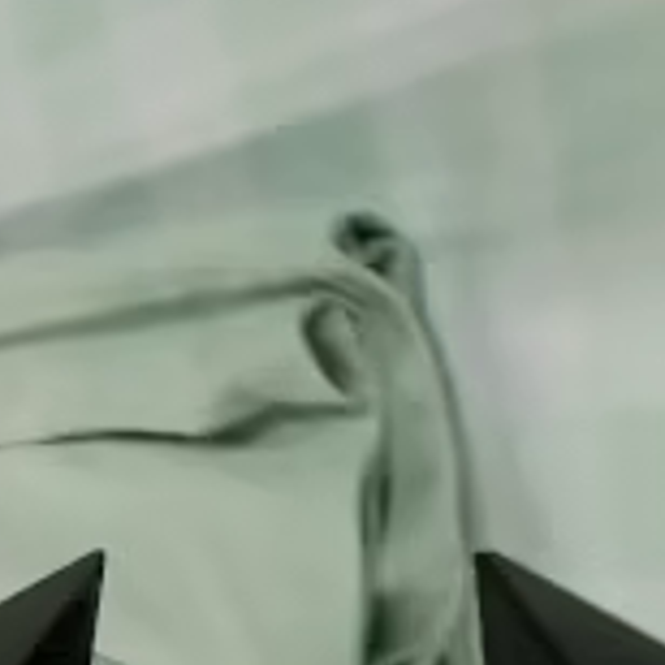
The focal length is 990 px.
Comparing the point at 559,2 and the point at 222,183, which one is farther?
the point at 222,183

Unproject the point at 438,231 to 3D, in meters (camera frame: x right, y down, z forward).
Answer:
(0.023, -0.023, 0.223)

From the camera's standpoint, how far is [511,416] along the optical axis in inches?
8.99

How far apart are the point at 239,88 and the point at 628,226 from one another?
0.332 ft

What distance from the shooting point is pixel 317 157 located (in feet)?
0.778

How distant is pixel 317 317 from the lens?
254 mm

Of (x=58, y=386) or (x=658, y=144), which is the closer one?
(x=658, y=144)

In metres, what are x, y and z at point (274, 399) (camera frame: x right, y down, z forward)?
(-0.016, 0.018, 0.265)

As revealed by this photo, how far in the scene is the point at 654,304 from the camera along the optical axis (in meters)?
0.198

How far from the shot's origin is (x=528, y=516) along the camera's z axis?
0.236 m

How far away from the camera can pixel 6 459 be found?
0.351m

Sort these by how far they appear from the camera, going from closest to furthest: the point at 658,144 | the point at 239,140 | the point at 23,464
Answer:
the point at 658,144
the point at 239,140
the point at 23,464

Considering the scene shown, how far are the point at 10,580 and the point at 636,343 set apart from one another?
0.256 m

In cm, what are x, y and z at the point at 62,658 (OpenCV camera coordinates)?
(-4.5, 5.5, 16.2)

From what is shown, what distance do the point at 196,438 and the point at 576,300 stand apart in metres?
0.129

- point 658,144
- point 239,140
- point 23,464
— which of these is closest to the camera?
point 658,144

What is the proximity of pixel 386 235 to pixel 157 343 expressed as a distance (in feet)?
0.315

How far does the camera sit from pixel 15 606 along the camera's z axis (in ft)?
0.520

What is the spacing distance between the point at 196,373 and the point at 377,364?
0.063 m

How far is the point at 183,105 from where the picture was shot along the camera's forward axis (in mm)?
258

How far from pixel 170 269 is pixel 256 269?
35 mm

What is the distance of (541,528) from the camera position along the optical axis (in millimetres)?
234
